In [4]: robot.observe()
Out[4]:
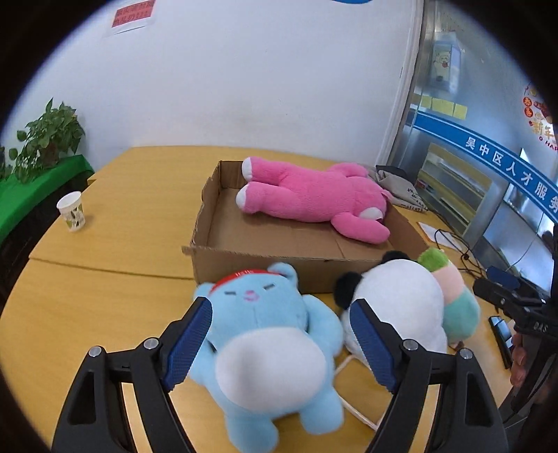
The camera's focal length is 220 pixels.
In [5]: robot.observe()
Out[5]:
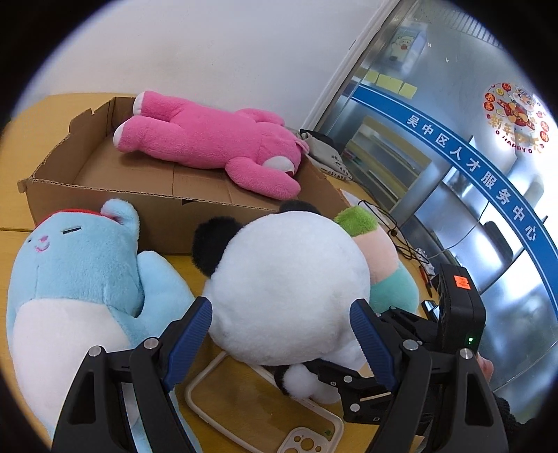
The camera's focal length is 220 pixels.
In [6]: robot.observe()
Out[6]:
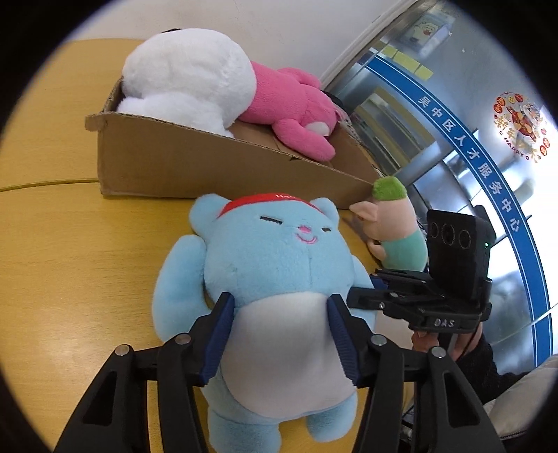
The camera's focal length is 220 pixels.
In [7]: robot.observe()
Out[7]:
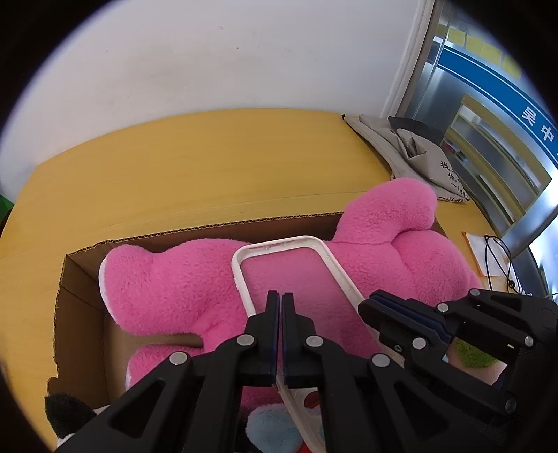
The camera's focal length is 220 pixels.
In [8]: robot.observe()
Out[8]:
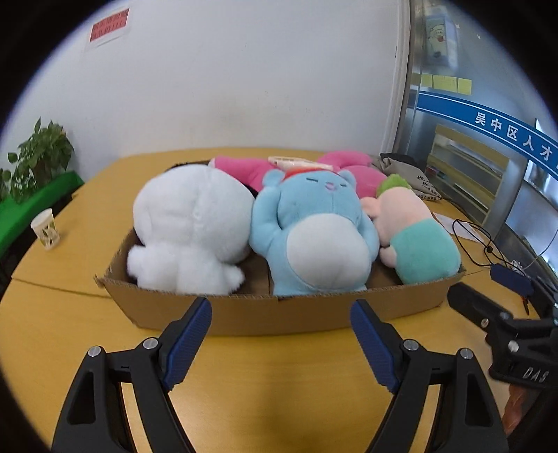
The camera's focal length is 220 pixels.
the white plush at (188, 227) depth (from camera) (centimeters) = 19
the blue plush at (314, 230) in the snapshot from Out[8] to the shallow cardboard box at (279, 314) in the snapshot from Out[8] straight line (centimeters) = 8
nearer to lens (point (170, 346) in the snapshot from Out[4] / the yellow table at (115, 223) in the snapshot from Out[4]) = point (170, 346) in the snapshot from Out[4]
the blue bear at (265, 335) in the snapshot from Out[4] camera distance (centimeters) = 18
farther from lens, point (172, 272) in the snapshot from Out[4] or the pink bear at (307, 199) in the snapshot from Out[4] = pink bear at (307, 199) in the snapshot from Out[4]
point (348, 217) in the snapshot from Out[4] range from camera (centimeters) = 45
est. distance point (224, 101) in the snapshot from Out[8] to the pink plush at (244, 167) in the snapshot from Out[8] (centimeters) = 57
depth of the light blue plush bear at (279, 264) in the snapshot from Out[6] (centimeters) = 12
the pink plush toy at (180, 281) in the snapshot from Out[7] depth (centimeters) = 12
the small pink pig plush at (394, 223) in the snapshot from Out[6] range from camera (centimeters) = 30
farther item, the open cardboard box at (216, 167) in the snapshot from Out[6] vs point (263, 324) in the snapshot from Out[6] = open cardboard box at (216, 167) in the snapshot from Out[6]
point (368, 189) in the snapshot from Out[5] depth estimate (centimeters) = 84
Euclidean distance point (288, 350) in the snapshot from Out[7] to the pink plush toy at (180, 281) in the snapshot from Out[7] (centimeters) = 8
